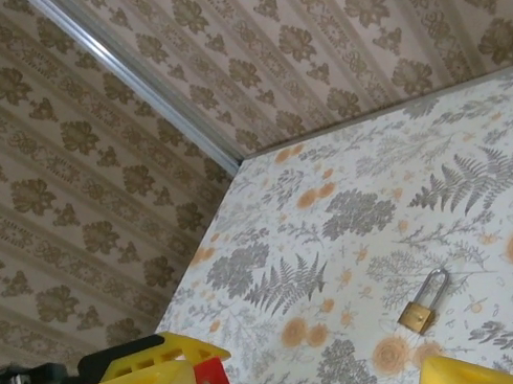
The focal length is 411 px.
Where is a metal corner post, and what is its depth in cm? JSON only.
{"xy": [122, 70], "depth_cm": 82.5}
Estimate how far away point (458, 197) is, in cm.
47.6
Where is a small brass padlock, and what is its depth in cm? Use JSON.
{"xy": [423, 308], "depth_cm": 41.0}
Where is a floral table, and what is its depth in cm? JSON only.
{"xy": [509, 180], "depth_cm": 44.4}
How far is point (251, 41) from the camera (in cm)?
69.9
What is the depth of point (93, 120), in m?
0.794
